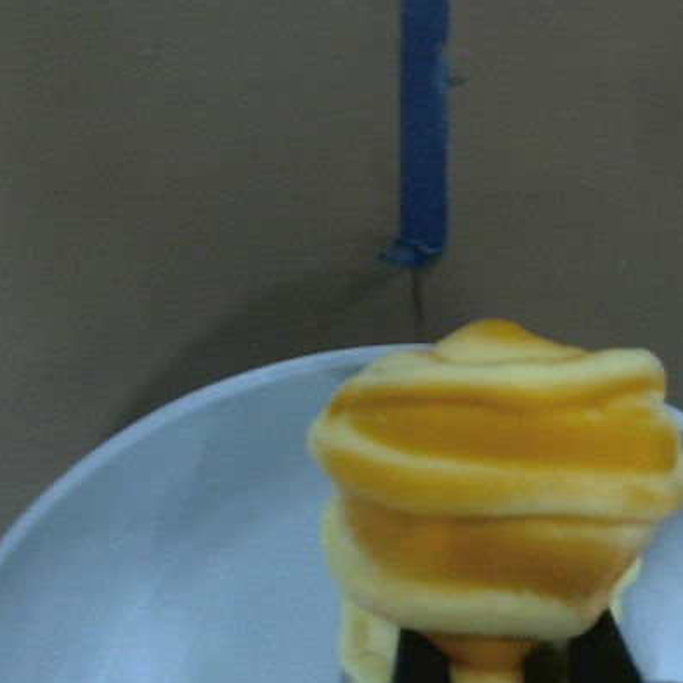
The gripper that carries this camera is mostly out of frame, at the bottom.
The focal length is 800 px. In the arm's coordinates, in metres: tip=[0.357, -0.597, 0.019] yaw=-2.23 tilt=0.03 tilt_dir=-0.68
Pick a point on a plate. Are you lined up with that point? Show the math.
Plate: at (155, 607)
Where the gripper would land: (506, 652)
Gap right in the picture ≈ -0.078 m
Gap up in the picture ≈ 0.003 m
Picture right, in the arm's axes = (cos(yaw), sin(yaw)) = (cos(-2.23), sin(-2.23)) = (-0.612, -0.790)
Picture up, in the arm's axes = (-sin(yaw), cos(yaw)) = (0.790, -0.612)
Move = gap right × picture right + gap up × picture up = -0.078 × (-0.612, -0.790) + 0.003 × (0.790, -0.612) = (0.050, 0.060) m
New position = tip + move = (0.357, -0.597) + (0.050, 0.060) = (0.407, -0.537) m
Distance to move = √(0.050² + 0.060²) = 0.078 m
Lined up (within 0.02 m)? 0.078 ≥ 0.02, so no
